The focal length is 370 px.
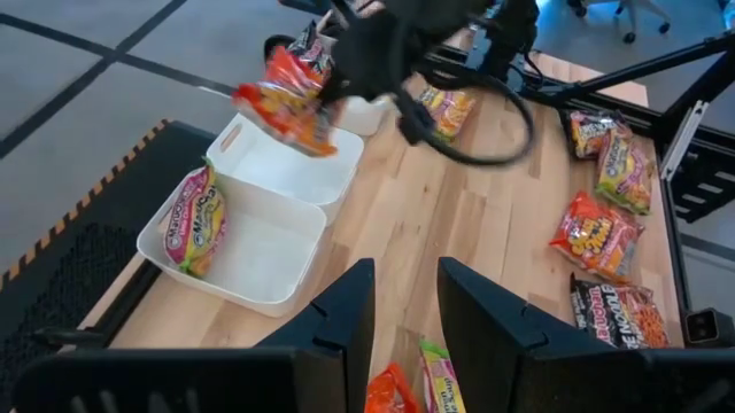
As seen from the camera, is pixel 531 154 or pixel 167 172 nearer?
pixel 531 154

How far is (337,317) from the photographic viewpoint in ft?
0.227

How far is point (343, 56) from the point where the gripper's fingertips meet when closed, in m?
0.269

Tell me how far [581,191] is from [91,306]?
3.087 feet

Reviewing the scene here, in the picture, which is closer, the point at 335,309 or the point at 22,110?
the point at 335,309

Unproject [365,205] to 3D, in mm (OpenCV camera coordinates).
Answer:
(-8, -7, 596)

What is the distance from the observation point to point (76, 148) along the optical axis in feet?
5.244

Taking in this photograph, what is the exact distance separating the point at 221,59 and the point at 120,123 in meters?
0.640

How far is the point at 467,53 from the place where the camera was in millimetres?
825

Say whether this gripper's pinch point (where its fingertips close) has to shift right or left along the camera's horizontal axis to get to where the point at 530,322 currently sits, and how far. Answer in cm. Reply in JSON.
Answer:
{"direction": "right", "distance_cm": 1.8}

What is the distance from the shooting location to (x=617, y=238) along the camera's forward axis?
56.3 cm

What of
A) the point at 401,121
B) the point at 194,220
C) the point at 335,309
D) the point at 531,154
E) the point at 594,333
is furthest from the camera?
the point at 531,154

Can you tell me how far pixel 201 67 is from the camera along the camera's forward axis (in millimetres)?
1978

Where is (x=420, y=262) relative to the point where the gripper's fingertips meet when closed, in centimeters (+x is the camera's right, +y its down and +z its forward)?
(6.4, 5.8, 44.2)

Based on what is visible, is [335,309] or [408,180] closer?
[335,309]

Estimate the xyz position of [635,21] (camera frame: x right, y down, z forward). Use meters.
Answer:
(2.085, -1.490, 2.892)

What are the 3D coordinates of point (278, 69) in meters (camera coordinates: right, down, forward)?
(-0.105, -0.159, 0.418)

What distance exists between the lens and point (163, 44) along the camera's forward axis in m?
2.041

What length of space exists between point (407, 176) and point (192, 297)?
376mm

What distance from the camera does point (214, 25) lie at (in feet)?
7.202

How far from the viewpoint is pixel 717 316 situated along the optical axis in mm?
495

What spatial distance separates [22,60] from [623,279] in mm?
2621

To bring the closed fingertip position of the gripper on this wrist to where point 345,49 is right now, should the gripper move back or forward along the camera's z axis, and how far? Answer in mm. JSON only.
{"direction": "forward", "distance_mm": 215}

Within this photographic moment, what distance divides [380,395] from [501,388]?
391 millimetres

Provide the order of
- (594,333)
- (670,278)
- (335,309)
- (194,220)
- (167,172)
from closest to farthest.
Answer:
(335,309) → (194,220) → (594,333) → (670,278) → (167,172)

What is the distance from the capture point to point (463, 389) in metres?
0.085

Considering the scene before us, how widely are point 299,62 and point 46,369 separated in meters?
0.446
